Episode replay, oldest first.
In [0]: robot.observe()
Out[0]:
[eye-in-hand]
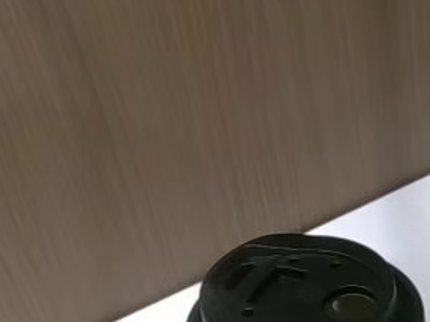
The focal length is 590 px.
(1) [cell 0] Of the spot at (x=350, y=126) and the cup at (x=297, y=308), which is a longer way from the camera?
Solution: The spot at (x=350, y=126).
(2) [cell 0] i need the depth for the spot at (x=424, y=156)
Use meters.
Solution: 0.489 meters.
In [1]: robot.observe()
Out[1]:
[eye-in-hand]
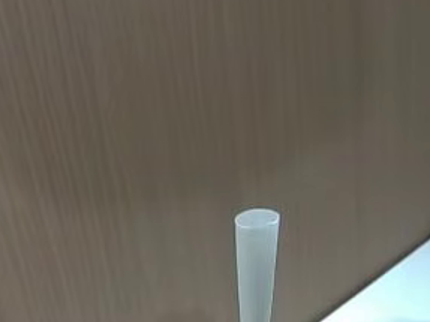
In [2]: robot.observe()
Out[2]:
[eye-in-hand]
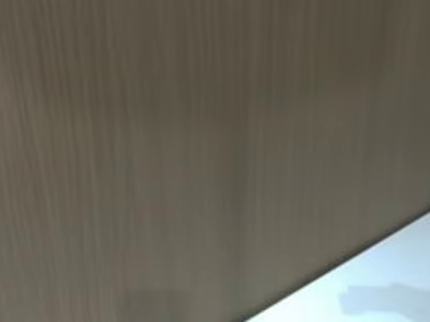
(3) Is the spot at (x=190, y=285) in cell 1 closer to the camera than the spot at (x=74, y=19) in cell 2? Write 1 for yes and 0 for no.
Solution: 0
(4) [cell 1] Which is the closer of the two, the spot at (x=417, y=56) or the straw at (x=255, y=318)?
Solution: The straw at (x=255, y=318).
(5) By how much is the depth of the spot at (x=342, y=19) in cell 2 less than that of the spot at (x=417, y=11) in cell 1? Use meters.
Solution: 0.128 meters.
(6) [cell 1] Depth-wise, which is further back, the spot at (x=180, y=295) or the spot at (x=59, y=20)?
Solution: The spot at (x=180, y=295).
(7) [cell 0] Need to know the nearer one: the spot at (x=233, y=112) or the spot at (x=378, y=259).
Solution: The spot at (x=378, y=259).
